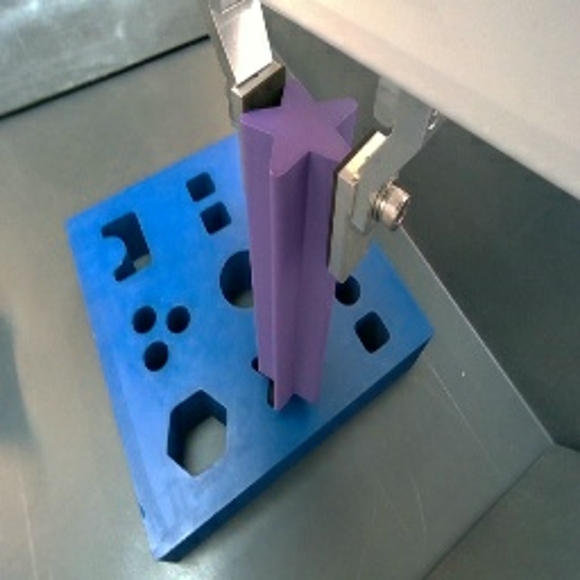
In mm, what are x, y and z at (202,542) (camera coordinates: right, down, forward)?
(-59, 139, 258)

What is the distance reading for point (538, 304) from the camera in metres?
0.28

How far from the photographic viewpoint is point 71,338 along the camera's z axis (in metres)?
0.32

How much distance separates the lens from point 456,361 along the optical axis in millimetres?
320

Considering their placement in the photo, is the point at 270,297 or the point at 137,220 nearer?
the point at 270,297

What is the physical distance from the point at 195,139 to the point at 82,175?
0.430ft

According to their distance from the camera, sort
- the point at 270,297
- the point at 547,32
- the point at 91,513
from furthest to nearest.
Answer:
the point at 91,513 → the point at 270,297 → the point at 547,32

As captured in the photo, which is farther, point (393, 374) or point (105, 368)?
point (393, 374)

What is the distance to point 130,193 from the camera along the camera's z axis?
0.32 metres

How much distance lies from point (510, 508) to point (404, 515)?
0.08 metres

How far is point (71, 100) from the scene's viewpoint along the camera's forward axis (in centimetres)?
44.7

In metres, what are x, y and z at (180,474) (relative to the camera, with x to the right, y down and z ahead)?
(-0.068, 0.091, 0.230)

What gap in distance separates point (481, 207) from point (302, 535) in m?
0.25

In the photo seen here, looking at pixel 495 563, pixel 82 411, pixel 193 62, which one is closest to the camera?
pixel 495 563

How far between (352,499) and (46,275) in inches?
12.75

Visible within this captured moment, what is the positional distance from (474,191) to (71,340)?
0.37 m

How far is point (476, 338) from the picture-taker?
1.080ft

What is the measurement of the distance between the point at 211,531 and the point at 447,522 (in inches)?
6.99

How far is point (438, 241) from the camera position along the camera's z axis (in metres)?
0.35

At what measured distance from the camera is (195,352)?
0.26 meters

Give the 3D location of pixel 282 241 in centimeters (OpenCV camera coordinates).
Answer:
(-0.1, -1.4, 13.6)

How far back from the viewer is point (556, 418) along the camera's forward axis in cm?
28.7

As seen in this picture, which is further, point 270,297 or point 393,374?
point 393,374
